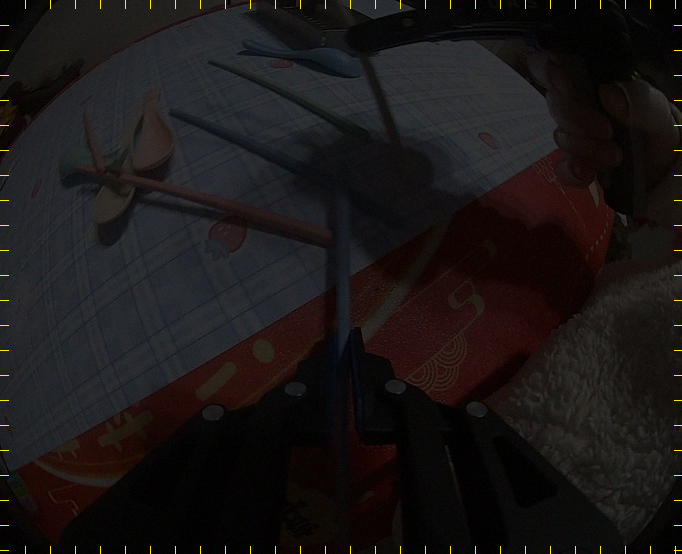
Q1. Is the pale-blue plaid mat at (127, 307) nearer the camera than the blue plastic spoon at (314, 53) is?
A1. yes

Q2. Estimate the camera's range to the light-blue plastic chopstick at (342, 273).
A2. 5.5 in

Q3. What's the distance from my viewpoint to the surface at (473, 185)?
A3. 7.4 in

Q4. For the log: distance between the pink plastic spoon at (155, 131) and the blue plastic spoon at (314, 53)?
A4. 6.8 in

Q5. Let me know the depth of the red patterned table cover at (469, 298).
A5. 6.1 in

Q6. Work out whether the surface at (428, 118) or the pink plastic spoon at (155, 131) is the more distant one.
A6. the surface at (428, 118)

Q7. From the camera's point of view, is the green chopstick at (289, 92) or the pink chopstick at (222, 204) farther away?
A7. the green chopstick

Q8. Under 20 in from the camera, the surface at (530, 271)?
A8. yes

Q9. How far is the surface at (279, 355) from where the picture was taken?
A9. 5.1 in

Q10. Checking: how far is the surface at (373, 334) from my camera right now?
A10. 5.5 in

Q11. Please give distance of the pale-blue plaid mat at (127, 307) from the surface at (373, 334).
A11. 5.9 in

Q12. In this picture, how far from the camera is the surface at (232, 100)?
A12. 7.2 in

